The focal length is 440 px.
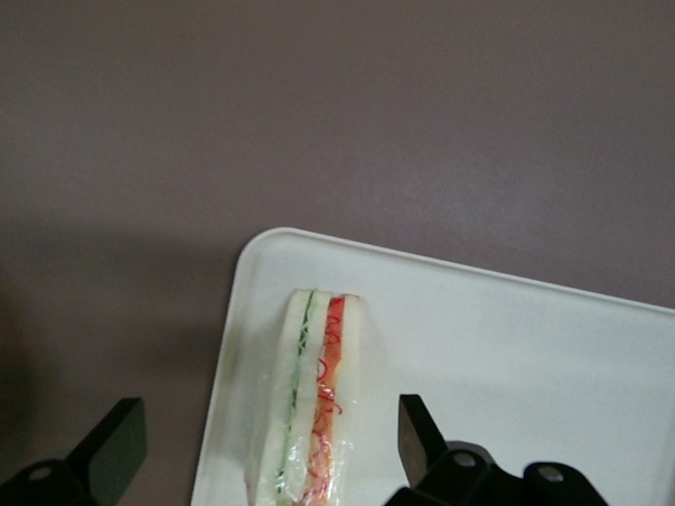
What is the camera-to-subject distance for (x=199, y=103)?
306mm

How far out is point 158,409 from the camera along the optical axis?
317mm

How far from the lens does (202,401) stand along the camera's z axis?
12.53 inches

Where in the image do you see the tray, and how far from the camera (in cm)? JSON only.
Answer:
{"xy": [511, 365], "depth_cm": 32.8}

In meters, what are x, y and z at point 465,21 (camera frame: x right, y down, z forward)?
(0.092, -0.166, 0.313)

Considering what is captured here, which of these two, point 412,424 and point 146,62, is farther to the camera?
point 146,62

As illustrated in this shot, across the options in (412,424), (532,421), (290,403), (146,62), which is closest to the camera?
(412,424)

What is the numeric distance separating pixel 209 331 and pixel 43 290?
0.400 ft

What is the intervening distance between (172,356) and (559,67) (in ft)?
1.159

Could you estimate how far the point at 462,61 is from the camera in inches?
12.39

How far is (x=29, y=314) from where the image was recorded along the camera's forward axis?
307 mm

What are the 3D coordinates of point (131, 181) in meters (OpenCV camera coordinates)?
(-0.146, -0.050, 0.306)

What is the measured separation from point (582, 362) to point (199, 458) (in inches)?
11.74

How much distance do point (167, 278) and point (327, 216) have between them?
0.124 meters

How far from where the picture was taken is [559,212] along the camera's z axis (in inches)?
12.78

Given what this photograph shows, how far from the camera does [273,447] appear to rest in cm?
24.5

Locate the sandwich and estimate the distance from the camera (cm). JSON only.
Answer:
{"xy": [308, 414], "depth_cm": 25.8}

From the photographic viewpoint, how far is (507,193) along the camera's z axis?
322 mm

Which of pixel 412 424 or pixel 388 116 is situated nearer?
pixel 412 424
